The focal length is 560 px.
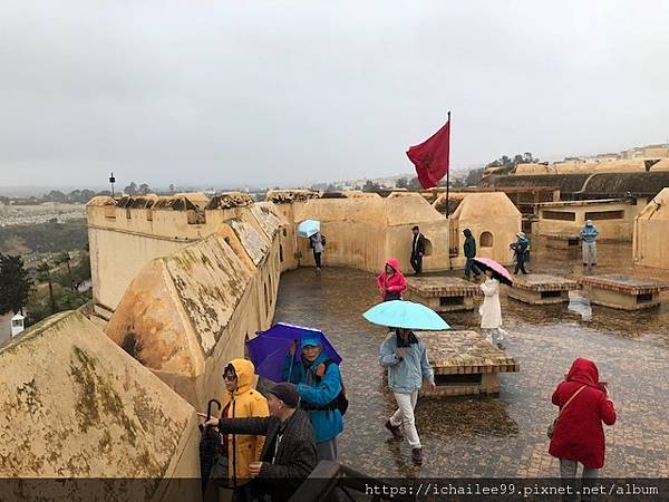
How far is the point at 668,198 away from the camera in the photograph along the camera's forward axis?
13328 mm

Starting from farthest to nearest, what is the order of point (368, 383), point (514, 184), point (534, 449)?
1. point (514, 184)
2. point (368, 383)
3. point (534, 449)

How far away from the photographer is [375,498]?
9.07 ft

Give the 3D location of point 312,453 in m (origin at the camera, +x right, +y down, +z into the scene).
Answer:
(-0.10, 0.97, 2.67)

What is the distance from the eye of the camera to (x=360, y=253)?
14.3 meters

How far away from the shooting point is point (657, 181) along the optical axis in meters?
19.4

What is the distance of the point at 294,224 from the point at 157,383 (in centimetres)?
1289

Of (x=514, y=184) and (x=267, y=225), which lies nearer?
(x=267, y=225)

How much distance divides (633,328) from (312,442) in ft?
23.9

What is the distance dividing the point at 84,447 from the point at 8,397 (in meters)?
0.32

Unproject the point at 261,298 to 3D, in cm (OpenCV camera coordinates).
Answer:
(-97, 63, 743)

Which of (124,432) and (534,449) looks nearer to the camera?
(124,432)

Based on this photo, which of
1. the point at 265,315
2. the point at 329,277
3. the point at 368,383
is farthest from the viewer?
the point at 329,277

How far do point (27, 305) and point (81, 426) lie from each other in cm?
5160

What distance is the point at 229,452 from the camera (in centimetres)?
308

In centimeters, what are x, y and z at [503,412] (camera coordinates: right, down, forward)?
(165, 157, 545)

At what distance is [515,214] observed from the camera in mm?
14320

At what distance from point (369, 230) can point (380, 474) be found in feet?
32.4

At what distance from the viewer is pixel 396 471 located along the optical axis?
4387 millimetres

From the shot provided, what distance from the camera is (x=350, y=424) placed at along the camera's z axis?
17.3ft

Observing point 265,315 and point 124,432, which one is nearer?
point 124,432

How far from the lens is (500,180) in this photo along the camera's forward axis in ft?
96.8

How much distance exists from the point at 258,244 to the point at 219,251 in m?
2.74
